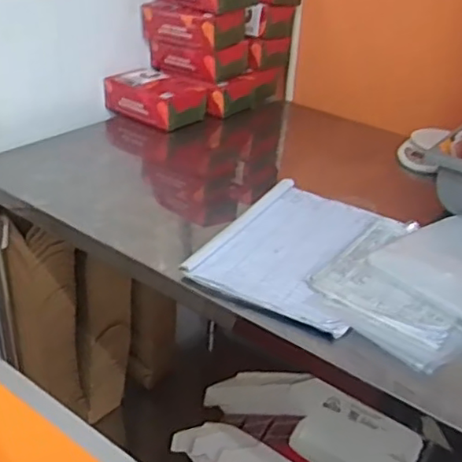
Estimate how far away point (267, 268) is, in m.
0.79
